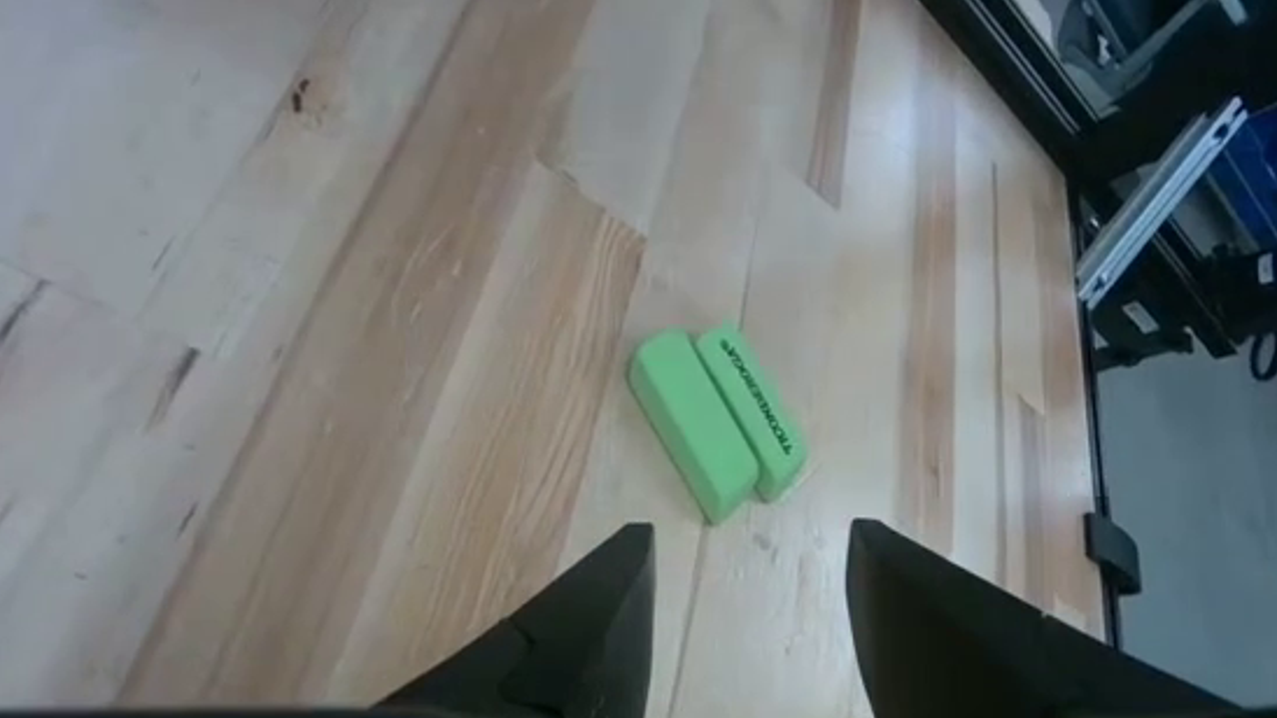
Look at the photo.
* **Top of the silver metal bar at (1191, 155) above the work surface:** 103 mm
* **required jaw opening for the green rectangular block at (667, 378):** 23 mm
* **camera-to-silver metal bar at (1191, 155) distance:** 484 mm
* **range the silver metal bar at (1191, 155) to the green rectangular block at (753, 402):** 420 mm
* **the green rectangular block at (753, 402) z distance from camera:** 246 mm
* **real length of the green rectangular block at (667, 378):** 56 mm
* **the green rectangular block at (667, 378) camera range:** 225 mm
